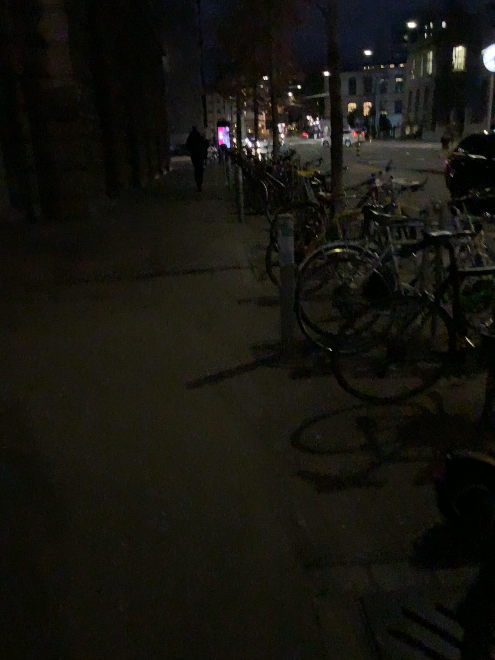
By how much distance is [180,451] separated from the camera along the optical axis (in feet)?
8.54

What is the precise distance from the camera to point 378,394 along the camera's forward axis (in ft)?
10.2

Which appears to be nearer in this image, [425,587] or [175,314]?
[425,587]

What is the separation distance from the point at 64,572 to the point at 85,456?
29.0 inches

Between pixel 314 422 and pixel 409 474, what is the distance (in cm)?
60

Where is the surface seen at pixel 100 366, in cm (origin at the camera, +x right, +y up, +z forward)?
(-95, -28, 357)

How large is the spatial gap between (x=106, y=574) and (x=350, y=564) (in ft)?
2.77

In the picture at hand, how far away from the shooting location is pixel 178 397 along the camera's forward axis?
3148 millimetres

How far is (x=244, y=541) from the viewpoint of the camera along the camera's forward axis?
6.61 feet

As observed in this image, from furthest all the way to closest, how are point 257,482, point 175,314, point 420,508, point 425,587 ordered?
1. point 175,314
2. point 257,482
3. point 420,508
4. point 425,587

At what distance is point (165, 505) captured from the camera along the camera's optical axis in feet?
7.29

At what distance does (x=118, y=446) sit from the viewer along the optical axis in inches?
104

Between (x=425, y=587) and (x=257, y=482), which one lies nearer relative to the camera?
(x=425, y=587)

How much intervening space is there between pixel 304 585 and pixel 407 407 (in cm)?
140

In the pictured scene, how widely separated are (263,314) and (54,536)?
280cm

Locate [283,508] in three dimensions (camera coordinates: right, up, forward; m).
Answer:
(0.15, -0.74, 2.19)

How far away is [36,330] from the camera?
4227 mm

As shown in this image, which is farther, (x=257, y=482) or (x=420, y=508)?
(x=257, y=482)

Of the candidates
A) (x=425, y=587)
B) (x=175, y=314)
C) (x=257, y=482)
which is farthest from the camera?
(x=175, y=314)

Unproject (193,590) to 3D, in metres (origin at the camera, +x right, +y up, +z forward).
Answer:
(-0.17, -0.88, 1.80)

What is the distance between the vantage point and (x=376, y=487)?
2305 mm

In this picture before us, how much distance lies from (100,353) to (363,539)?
2343 mm

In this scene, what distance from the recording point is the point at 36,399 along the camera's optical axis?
3137 millimetres
